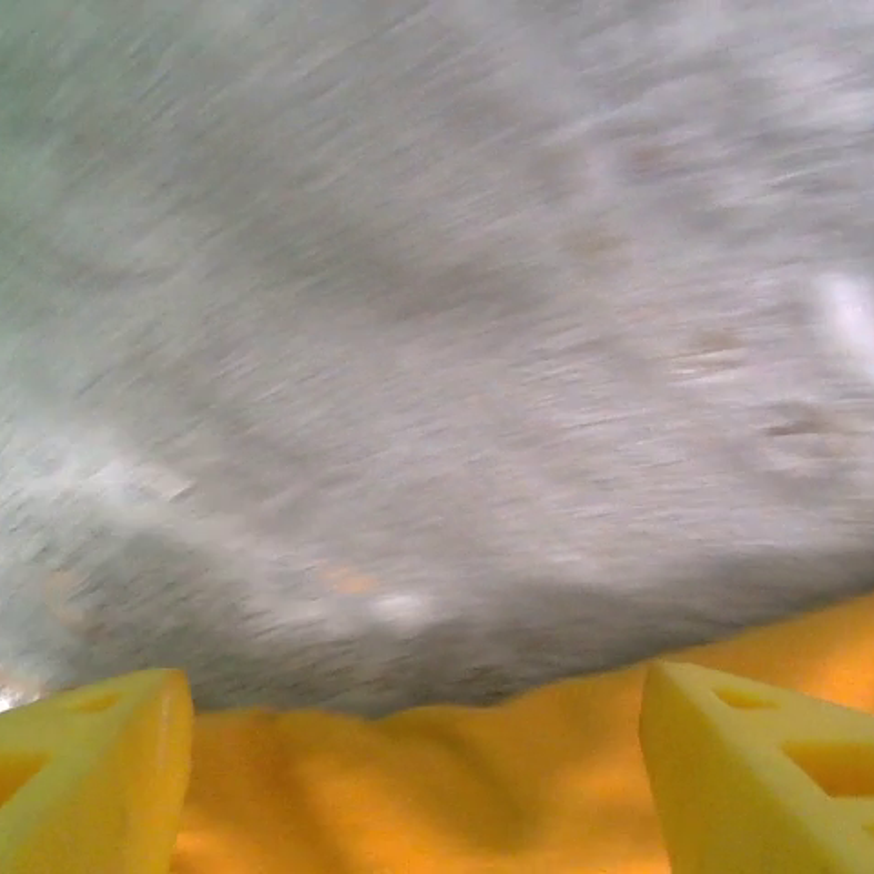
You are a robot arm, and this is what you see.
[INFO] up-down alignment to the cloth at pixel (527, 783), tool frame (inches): down 1.9
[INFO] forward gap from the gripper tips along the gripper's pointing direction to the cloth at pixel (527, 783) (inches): 1.1
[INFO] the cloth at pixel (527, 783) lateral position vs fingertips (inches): right 0.9
